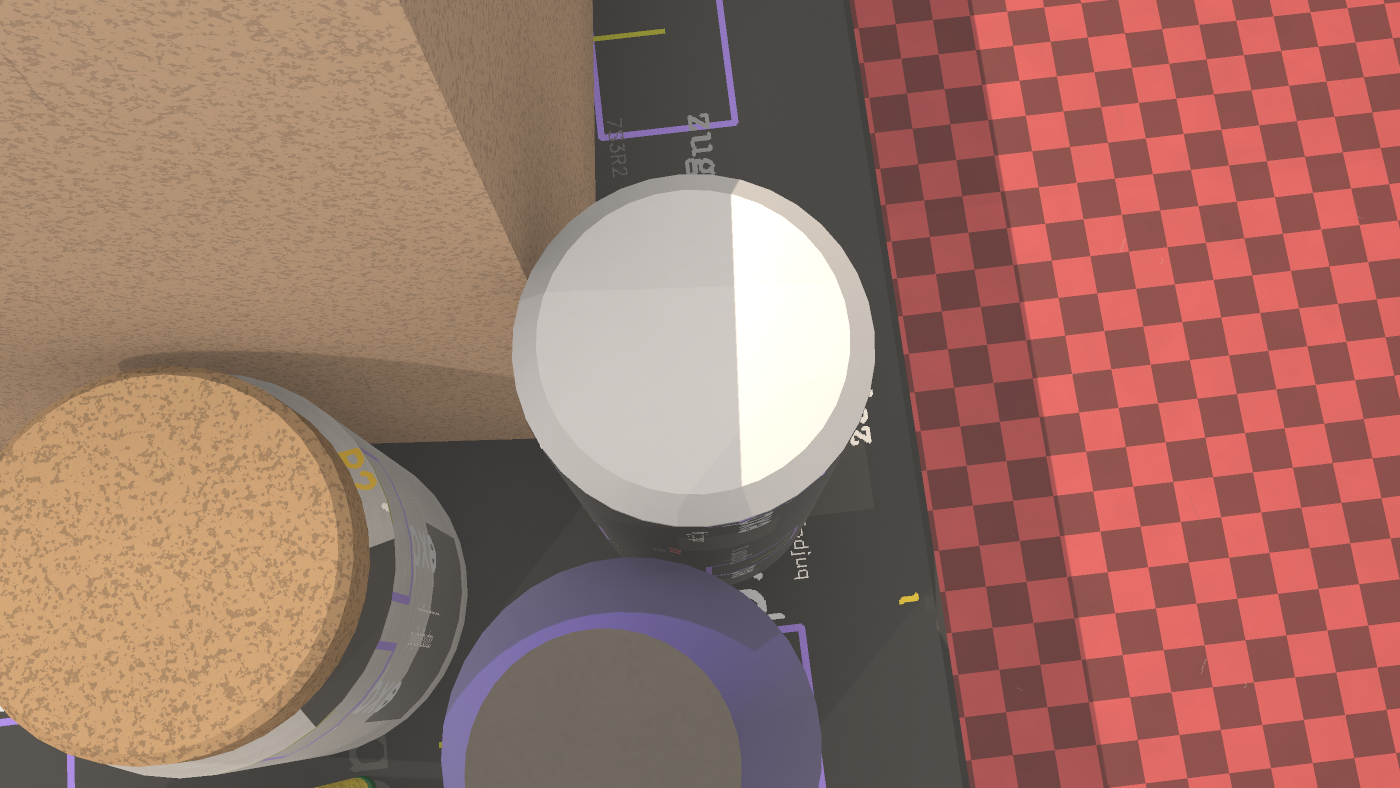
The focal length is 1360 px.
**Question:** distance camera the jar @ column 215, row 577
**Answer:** 22 cm

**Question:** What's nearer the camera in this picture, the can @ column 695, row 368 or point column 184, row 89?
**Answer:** point column 184, row 89

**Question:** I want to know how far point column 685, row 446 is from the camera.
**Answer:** 19 cm

